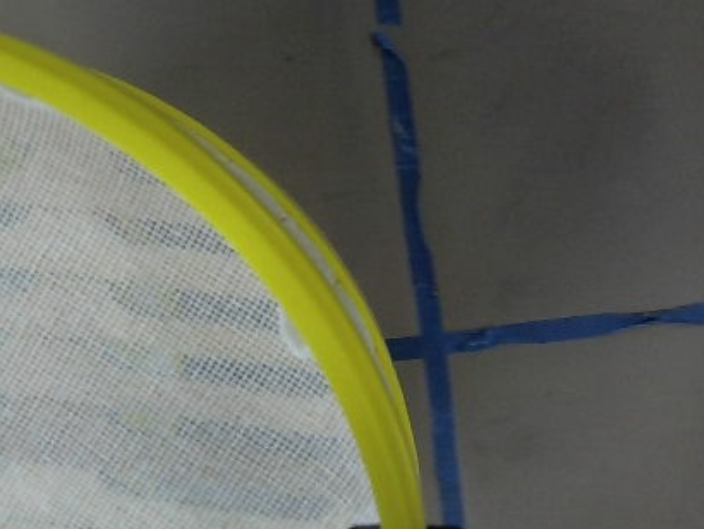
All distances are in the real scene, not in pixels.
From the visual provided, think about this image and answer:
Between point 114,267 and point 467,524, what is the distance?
0.240 m

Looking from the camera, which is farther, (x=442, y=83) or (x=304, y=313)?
(x=442, y=83)

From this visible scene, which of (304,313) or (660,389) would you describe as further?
(660,389)

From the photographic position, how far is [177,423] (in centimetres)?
17.3

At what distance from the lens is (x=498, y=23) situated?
329 millimetres

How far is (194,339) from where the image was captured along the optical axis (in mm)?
169

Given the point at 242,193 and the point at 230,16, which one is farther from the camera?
the point at 230,16

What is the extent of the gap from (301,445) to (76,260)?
0.202ft

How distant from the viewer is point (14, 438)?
17.6 cm

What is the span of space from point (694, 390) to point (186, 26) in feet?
0.866

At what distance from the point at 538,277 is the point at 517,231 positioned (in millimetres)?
22

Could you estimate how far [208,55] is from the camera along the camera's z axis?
1.103 feet

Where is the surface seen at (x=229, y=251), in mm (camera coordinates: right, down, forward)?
(-25, -3, 163)

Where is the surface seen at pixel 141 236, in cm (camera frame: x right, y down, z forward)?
(-4.3, -0.6, 16.5)

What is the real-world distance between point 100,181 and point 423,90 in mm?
196

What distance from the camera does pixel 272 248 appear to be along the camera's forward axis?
0.438ft

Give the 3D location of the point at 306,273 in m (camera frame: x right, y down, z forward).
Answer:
(-0.008, 0.002, 0.136)

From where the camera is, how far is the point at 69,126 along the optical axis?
0.530 feet

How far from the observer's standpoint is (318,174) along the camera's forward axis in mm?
339

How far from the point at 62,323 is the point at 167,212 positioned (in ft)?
0.114

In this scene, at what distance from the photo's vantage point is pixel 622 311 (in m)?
0.338
